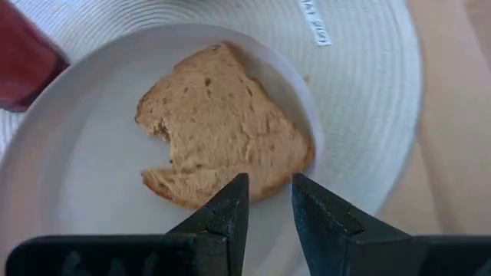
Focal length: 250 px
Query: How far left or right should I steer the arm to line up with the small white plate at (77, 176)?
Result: 11.8cm left
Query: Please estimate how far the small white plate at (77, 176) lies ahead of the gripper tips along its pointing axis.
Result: approx. 4.2cm
